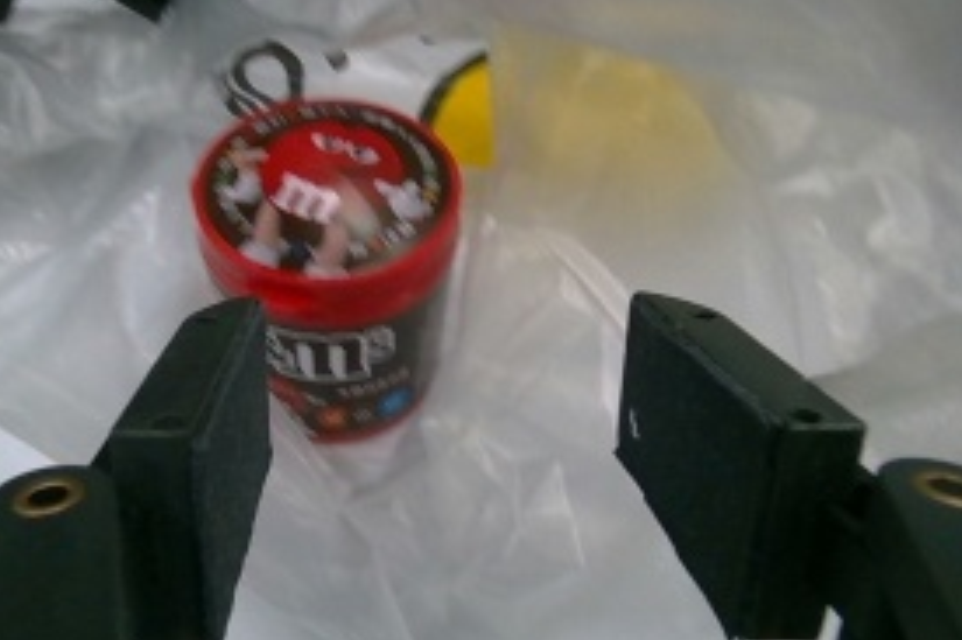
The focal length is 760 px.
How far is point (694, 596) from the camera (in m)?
0.194
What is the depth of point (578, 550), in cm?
20.0
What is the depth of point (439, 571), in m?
0.196
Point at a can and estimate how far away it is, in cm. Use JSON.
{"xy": [327, 183], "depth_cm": 17.8}
